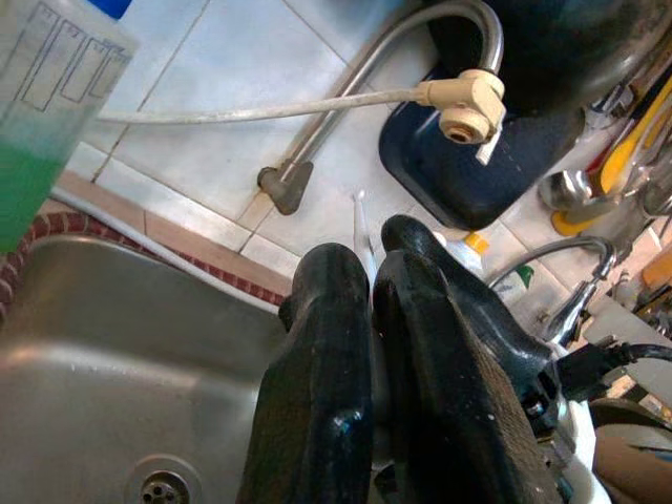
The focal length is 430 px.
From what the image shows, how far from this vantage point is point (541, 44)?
1.389 feet

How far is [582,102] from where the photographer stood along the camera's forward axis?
0.48 metres

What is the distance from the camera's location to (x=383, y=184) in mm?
609

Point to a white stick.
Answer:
(359, 215)

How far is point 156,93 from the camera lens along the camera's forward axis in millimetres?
426

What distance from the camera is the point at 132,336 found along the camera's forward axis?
1.506 ft

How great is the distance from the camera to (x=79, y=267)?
38.3 cm

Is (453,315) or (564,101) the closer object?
(453,315)

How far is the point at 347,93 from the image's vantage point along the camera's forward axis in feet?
1.59

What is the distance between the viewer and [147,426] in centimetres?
44.7

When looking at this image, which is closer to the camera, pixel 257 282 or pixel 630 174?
pixel 257 282

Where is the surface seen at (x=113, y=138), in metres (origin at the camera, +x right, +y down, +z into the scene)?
(-0.227, -0.116, 0.431)

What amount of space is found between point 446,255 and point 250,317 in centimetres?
39.9

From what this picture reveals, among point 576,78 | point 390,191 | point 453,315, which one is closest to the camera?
point 453,315

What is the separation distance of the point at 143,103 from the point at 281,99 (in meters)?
0.15

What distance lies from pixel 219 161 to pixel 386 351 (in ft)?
1.49

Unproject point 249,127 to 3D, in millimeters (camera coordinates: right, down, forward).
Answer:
(-98, -142, 483)

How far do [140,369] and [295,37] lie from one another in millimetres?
406
